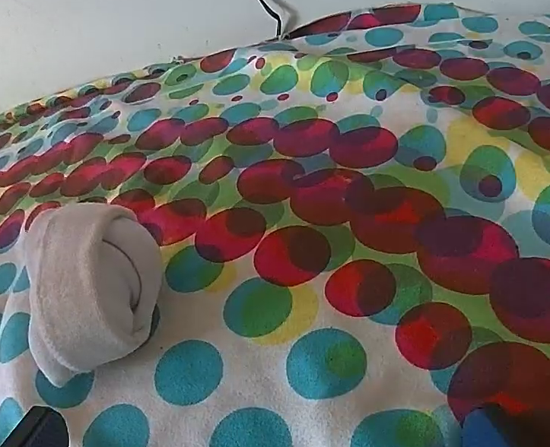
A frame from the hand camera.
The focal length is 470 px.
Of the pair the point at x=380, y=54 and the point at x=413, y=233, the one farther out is the point at x=380, y=54.
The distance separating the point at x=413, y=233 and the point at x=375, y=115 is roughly 77 mm.
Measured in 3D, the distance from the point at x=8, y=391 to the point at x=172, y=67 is 255 mm.
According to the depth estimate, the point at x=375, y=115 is 216 mm from the camera.
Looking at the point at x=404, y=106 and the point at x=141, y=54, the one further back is the point at x=141, y=54.
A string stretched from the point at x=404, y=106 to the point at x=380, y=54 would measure 76 mm.
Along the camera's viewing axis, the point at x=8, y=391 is 150 mm out.
